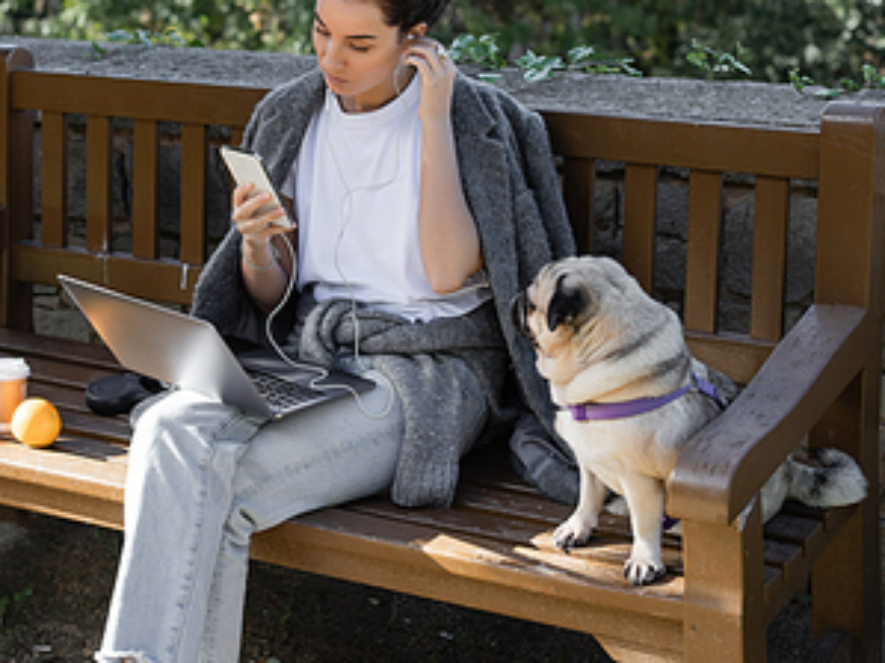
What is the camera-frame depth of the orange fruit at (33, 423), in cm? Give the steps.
Edge pixels: (10, 424), (62, 424)
Real size across the line of sight ≈ 9.8 cm
Size in the image = 62 - 10 = 52 px
Focal length ≈ 1380 px
Distance = focal length * real size / size in the image = 1380 * 9.8 / 52 = 260.1 cm
